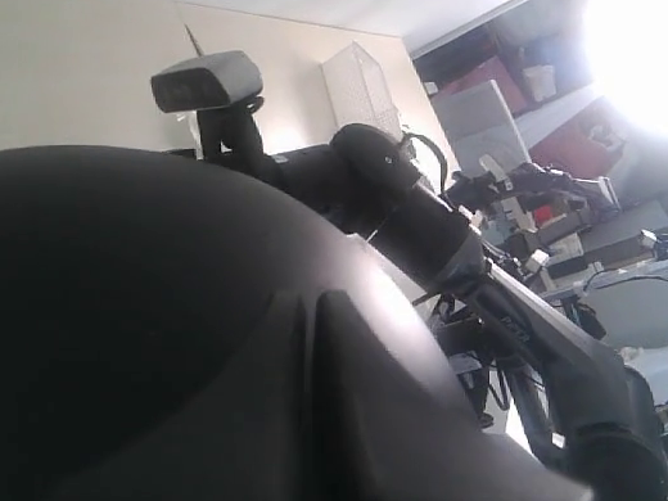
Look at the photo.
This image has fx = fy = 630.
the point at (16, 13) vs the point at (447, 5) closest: point at (16, 13)
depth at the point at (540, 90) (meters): 3.54
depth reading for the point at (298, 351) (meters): 0.10
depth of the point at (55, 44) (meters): 0.67
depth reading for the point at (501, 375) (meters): 1.26
